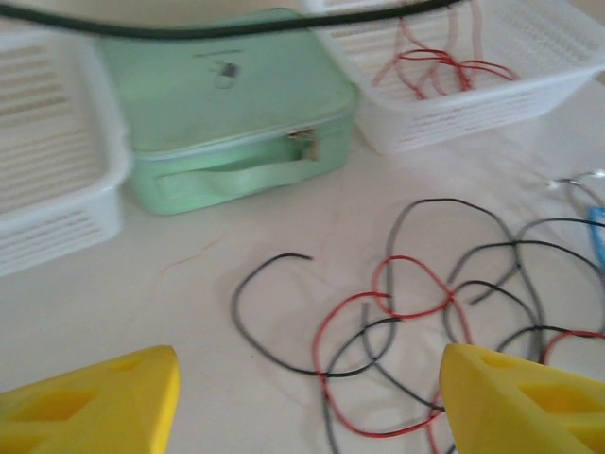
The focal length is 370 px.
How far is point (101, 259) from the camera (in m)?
0.358
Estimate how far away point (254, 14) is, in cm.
46.3
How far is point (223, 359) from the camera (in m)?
0.311
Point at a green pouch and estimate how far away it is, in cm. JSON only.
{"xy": [233, 118], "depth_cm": 35.4}
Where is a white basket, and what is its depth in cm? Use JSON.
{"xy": [63, 156], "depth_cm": 42.1}
